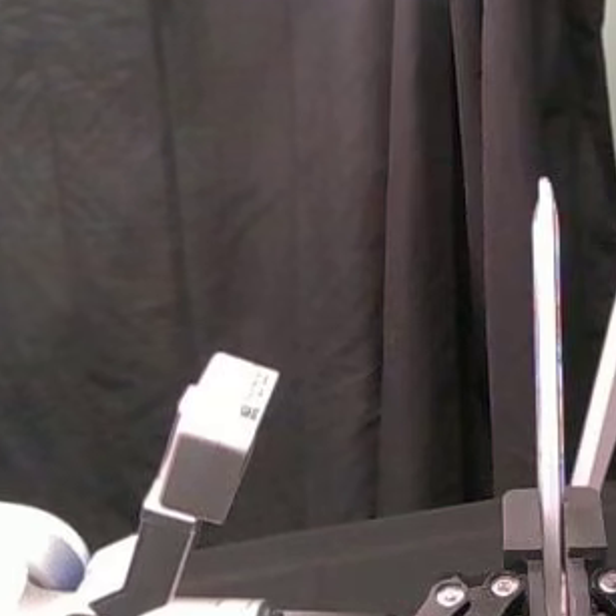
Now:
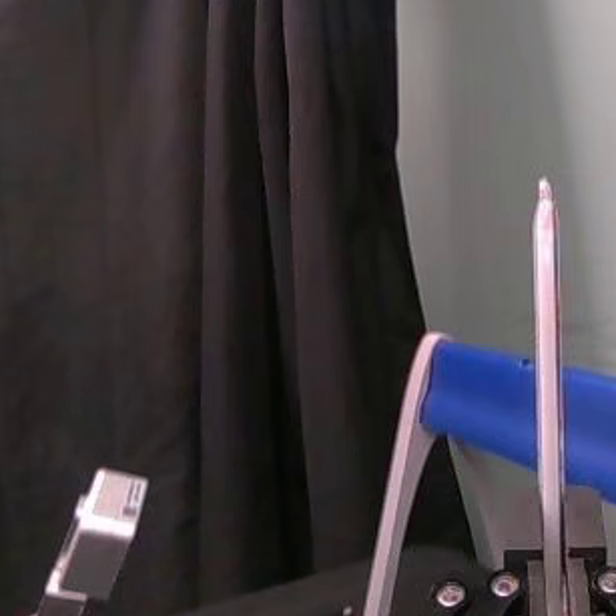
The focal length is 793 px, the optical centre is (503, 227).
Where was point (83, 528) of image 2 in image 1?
[183, 432]
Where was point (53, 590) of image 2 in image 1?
[153, 505]
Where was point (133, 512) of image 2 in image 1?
[254, 413]
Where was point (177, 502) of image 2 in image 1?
[359, 403]
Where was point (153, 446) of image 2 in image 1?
[337, 344]
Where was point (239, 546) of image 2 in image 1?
[419, 455]
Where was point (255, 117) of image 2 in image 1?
out of view
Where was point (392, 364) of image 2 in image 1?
[588, 274]
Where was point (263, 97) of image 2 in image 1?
out of view
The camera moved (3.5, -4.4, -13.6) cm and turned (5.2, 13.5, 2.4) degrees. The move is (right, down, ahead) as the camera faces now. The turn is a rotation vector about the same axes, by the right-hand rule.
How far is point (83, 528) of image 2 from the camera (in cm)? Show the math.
In image 1: (183, 432)
Lens distortion: small
Corrected for the turn = (183, 432) rotated by (-5.2, -13.5, -2.4) degrees = (-65, 566)
Shift in x = -65 − 83 = -148 px
Pixels from centre = -65 − 503 = -568 px
Depth = (focal length × move right − pixels from centre × move ahead) / shift = (793 × 3.5 − (-568) × (-13.6)) / (-148) = (2775.5 − 7724.8) / (-148) = -4949.3 / (-148) = 33.4 cm
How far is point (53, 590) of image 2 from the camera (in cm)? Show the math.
In image 1: (153, 505)
Lens distortion: too large to triangulate
Depth by eye ≈ 35.2 cm
